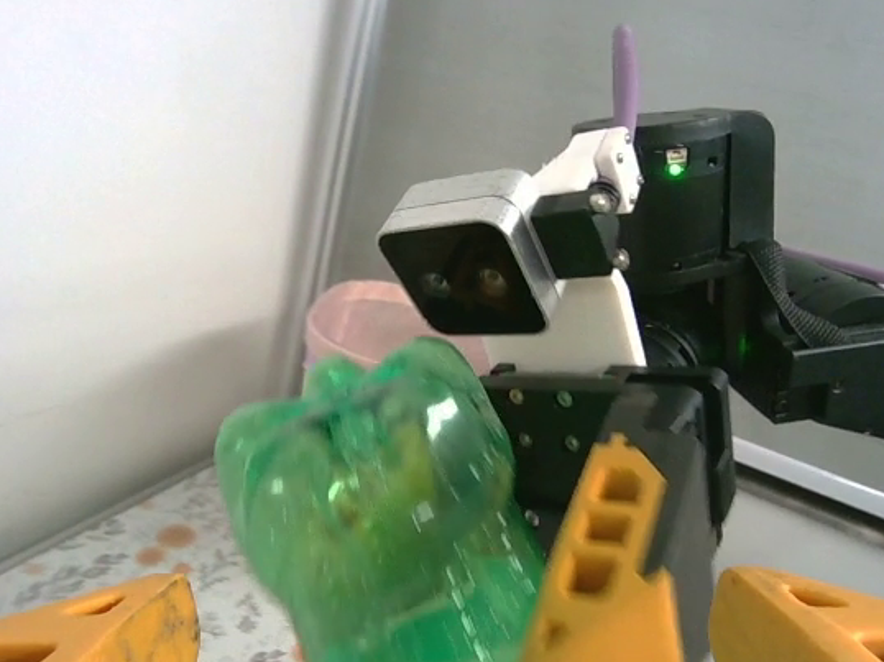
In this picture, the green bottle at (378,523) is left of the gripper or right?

left

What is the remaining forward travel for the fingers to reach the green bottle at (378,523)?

27 millimeters

